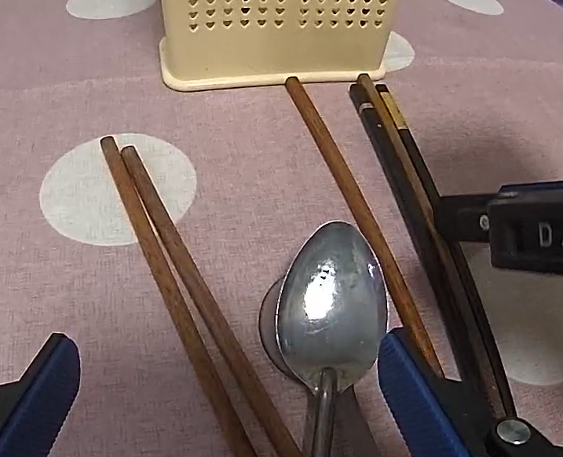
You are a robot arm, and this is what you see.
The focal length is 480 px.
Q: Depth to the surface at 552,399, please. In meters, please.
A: 0.158 m
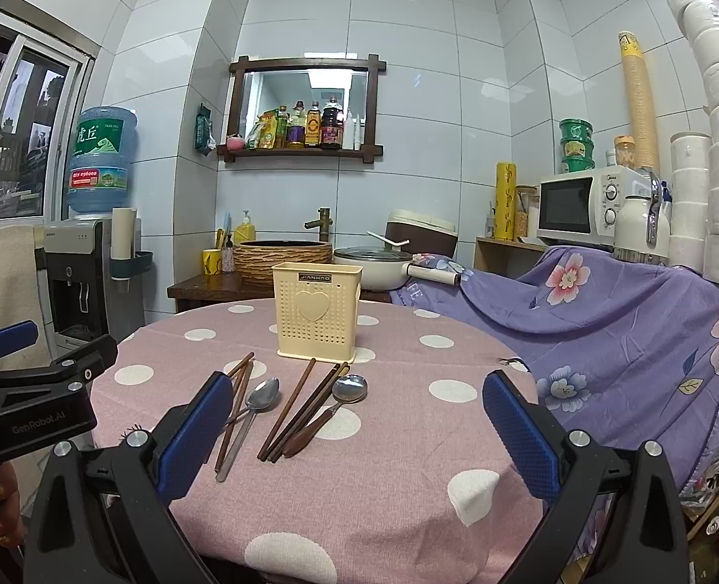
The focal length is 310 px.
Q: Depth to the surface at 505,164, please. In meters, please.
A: 1.207 m
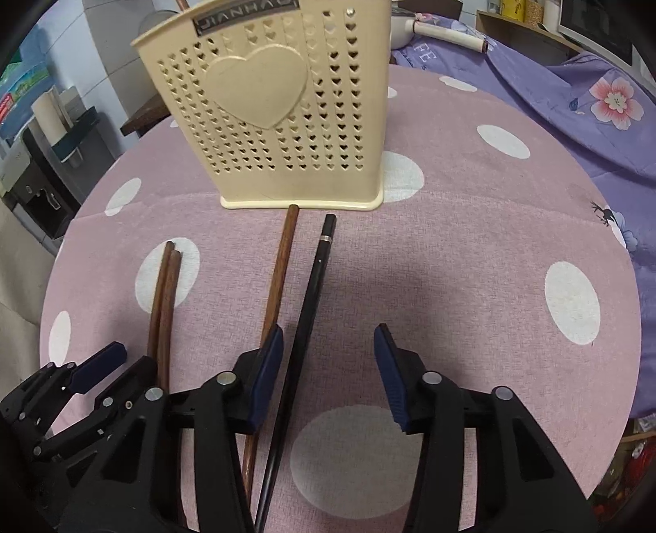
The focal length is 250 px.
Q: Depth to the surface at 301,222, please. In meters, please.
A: 0.177 m
